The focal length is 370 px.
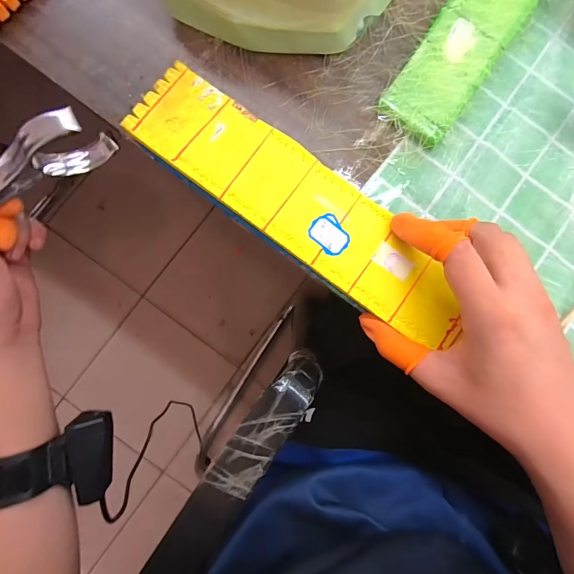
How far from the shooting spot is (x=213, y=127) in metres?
0.26

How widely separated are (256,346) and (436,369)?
0.74m

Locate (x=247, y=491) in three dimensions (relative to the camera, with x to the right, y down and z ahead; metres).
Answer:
(-0.031, 0.165, 0.310)

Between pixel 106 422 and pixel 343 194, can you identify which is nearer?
pixel 343 194

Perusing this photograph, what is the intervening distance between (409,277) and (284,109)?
16.2cm

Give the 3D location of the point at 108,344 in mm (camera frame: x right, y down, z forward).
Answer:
(-438, 138, 940)

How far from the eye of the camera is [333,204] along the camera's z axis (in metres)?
0.26

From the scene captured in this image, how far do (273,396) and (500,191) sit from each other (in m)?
0.25

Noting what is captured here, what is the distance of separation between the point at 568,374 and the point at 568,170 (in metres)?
0.17

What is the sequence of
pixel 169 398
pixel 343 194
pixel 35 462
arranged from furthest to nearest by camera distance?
pixel 169 398
pixel 35 462
pixel 343 194

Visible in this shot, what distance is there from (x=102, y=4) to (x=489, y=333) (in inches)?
14.46

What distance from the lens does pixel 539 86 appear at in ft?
0.93

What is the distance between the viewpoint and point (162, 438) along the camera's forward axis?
3.046 ft

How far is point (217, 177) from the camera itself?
256mm

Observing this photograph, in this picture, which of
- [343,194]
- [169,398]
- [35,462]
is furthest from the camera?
[169,398]

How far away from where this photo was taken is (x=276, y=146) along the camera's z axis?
259mm

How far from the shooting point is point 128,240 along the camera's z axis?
3.163 feet

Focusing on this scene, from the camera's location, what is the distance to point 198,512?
31.6 centimetres

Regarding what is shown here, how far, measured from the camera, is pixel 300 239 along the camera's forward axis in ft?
0.84

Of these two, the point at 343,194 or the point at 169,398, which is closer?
the point at 343,194

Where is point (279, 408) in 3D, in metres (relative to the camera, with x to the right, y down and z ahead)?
(-0.006, 0.102, 0.318)

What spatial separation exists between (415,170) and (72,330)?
929mm

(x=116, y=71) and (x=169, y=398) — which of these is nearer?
(x=116, y=71)
